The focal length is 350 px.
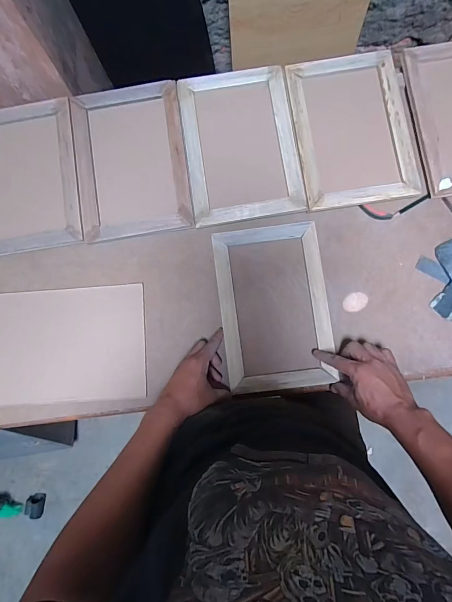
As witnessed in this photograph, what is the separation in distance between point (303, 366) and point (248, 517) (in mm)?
347

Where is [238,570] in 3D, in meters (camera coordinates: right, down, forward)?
(0.009, 0.189, 0.243)

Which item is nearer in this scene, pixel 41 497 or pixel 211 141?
pixel 211 141

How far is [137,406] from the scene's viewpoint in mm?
622

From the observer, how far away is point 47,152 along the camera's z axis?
684 mm

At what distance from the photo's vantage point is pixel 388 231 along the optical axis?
2.104 feet

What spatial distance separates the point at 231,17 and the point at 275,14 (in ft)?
0.373

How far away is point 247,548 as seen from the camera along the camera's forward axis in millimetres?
264

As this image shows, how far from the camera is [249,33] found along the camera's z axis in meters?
0.860

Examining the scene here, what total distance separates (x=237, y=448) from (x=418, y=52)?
793 mm

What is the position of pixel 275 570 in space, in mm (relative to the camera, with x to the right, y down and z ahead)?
(35, 188, 241)

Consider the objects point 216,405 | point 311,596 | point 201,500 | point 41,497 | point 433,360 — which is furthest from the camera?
point 41,497

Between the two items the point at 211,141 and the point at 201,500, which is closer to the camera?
the point at 201,500

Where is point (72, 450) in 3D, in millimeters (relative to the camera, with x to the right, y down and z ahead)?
(-601, 588, 1353)

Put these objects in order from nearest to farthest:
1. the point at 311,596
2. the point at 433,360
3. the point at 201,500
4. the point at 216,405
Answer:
the point at 311,596 → the point at 201,500 → the point at 216,405 → the point at 433,360

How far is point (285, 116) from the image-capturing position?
0.662 meters

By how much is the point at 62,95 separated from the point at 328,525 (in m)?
0.857

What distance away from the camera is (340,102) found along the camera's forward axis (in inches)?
26.57

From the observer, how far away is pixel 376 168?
0.690 meters

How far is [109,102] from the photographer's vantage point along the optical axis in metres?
0.699

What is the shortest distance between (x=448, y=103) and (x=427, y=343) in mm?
453

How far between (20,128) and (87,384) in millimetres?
526

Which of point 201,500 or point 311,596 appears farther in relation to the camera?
point 201,500
